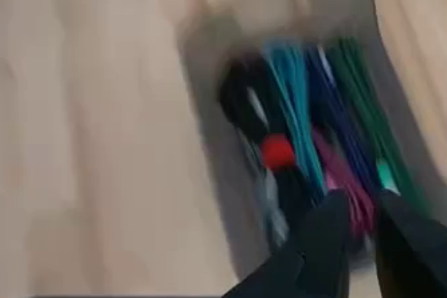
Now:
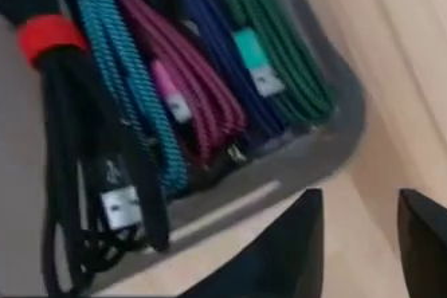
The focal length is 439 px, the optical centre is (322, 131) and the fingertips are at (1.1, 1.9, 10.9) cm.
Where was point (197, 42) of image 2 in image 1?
[350, 162]
